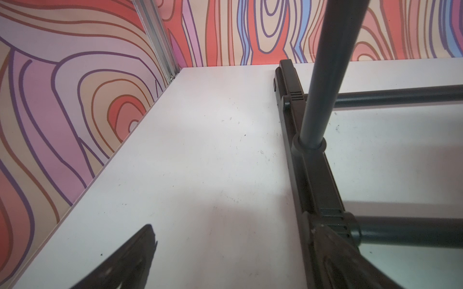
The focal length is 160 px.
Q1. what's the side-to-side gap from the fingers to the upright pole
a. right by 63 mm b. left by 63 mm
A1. a. right by 63 mm

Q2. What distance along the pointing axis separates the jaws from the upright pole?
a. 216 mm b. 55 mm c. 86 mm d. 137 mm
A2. b. 55 mm

